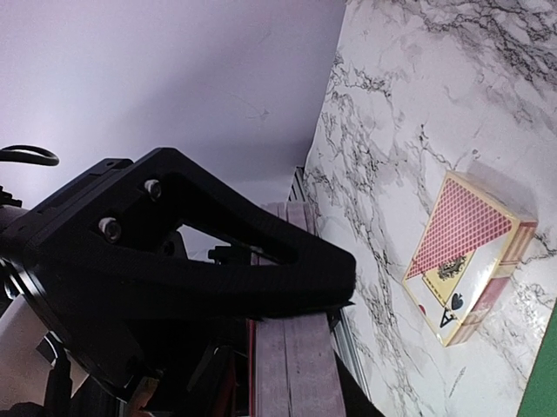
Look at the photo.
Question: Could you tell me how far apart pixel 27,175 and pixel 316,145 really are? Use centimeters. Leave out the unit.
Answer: 63

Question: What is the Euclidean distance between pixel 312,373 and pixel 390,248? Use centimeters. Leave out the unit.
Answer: 21

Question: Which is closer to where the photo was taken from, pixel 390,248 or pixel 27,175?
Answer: pixel 390,248

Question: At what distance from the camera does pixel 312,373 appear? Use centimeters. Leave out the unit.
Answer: 7

